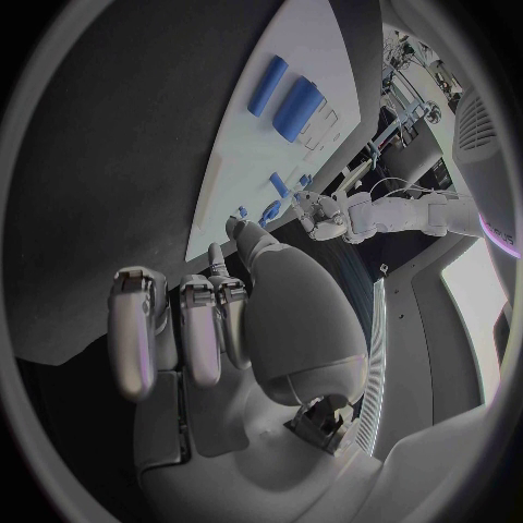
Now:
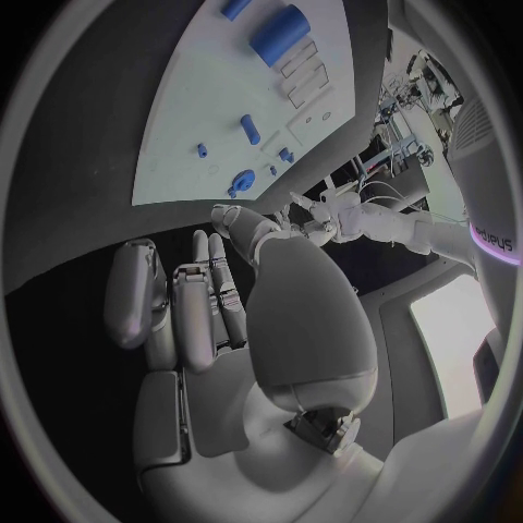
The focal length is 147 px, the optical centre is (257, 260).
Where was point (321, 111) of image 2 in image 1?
[332, 136]
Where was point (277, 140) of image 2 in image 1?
[296, 172]
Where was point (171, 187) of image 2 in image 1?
[216, 239]
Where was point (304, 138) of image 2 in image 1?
[319, 160]
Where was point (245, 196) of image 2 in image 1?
[272, 220]
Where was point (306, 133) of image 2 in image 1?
[320, 156]
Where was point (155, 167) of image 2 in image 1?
[204, 232]
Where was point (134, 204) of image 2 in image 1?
[187, 260]
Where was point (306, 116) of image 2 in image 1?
[320, 146]
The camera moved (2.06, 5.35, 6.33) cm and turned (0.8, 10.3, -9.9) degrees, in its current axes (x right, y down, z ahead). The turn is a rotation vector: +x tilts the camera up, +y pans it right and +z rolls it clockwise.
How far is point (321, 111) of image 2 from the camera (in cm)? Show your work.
Same point in image 1: (332, 136)
Lens distortion: too large to triangulate
Depth ≈ 21.9 cm
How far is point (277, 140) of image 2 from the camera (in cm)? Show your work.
Same point in image 1: (296, 172)
Lens distortion: too large to triangulate
Depth ≈ 26.0 cm
